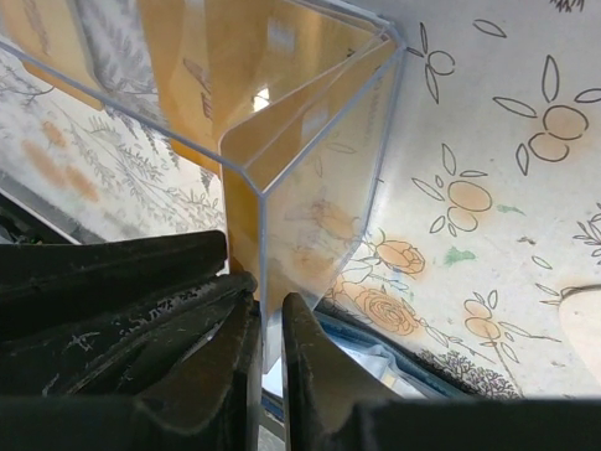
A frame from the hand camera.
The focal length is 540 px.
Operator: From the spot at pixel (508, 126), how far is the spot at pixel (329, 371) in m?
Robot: 0.080 meters
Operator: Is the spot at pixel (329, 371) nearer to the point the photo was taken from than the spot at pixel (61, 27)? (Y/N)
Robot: Y
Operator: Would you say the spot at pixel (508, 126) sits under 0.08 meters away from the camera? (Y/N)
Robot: N
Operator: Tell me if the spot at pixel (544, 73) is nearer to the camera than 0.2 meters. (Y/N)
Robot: Y
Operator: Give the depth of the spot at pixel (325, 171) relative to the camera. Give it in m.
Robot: 0.136 meters
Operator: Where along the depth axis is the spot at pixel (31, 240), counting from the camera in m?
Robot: 0.452 meters
